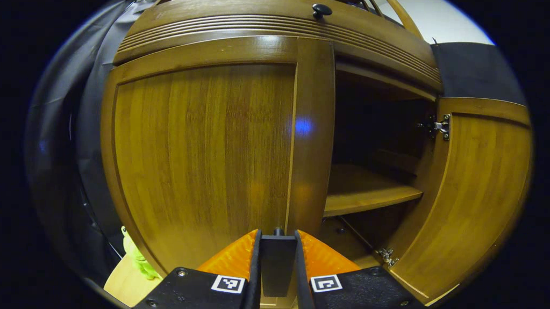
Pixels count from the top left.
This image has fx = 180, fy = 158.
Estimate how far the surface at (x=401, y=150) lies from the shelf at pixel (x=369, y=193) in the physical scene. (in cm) Somewhere around 16.0 cm.
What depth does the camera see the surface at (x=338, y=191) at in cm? Its depth is about 27.4 cm.
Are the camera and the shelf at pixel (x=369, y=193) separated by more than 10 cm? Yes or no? yes
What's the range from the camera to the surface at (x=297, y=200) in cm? The surface at (x=297, y=200) sits about 14.9 cm away.
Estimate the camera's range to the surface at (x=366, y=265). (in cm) It's about 31.7 cm away.
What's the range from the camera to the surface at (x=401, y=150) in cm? Estimated at 31.0 cm.
